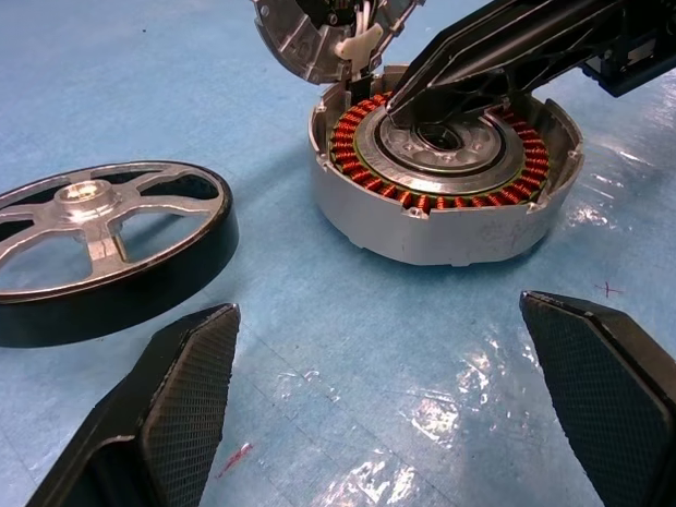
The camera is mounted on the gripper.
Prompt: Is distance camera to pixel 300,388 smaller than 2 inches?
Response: No

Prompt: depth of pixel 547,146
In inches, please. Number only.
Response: 5.8

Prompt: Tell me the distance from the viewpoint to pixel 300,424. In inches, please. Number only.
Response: 4.4

